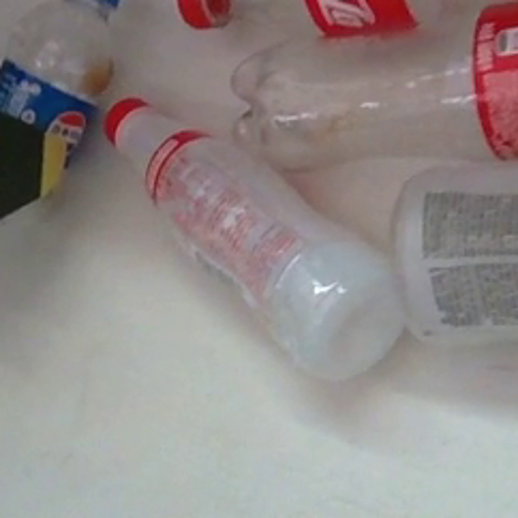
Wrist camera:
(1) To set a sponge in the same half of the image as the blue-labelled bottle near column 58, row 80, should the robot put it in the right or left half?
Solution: left
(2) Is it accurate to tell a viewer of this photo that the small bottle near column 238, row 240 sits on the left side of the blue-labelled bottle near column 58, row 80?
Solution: no
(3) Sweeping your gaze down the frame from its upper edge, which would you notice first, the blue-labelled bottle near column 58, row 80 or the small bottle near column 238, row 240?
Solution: the blue-labelled bottle
